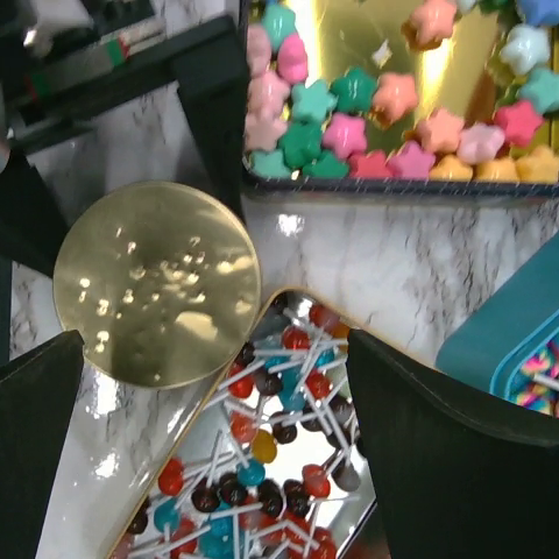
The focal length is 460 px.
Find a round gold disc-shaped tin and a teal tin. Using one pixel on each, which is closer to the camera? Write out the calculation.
Round gold disc-shaped tin: at (156, 282), depth: about 18.2 cm
Teal tin: at (558, 282), depth: about 21.6 cm
Compare the depths: 18.2 < 21.6
Closer: round gold disc-shaped tin
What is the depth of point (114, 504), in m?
0.25
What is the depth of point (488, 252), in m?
0.25
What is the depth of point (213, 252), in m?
0.18
